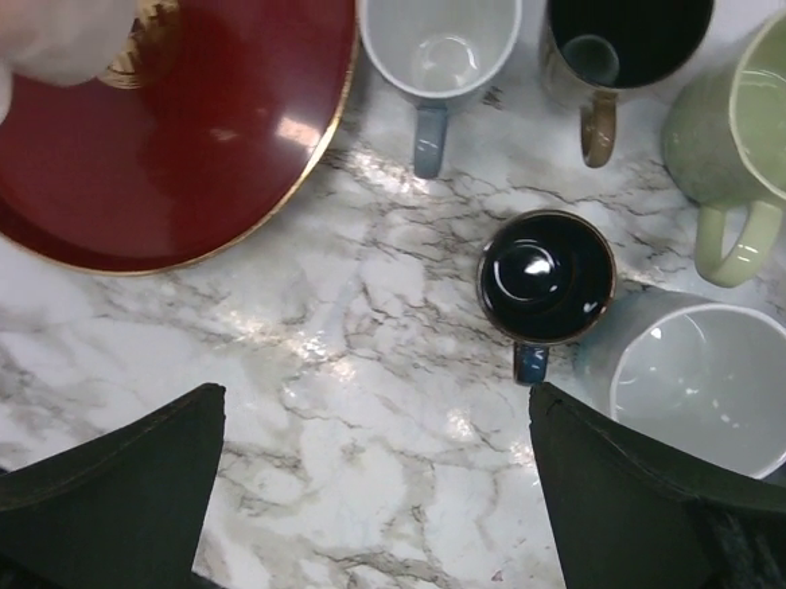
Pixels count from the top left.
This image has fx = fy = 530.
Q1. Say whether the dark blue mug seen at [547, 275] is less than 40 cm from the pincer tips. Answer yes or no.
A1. Yes.

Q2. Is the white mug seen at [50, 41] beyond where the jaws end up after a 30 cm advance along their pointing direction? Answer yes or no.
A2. No.

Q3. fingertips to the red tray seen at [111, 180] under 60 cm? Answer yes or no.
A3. Yes.

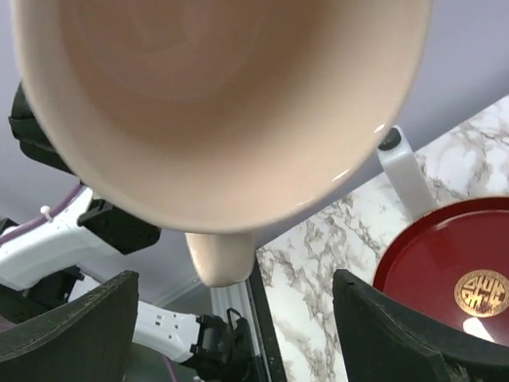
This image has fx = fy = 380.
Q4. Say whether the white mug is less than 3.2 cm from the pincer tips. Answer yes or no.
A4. No.

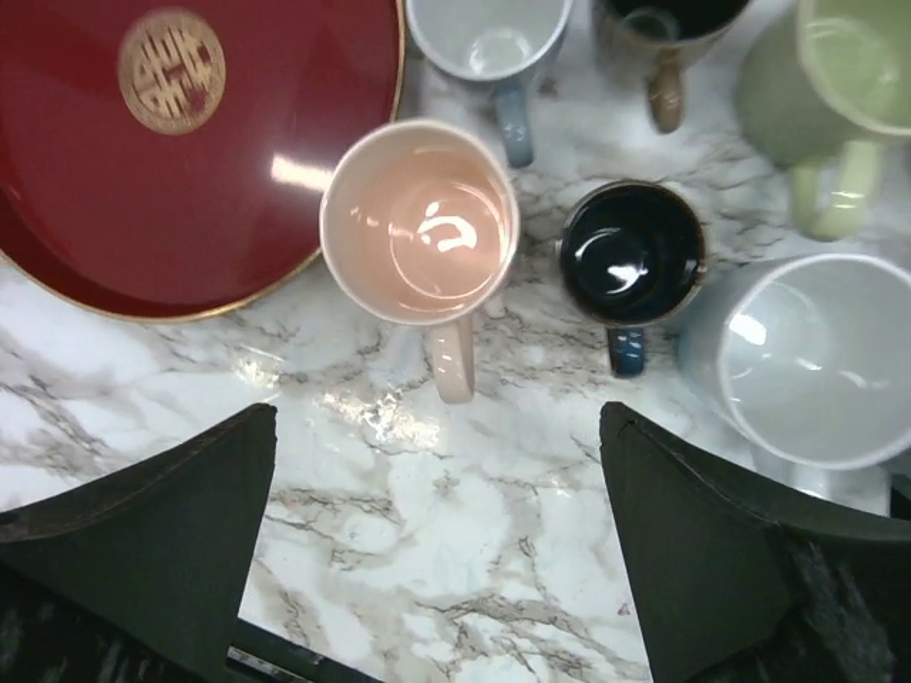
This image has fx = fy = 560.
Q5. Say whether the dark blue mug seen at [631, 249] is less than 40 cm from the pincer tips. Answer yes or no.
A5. Yes.

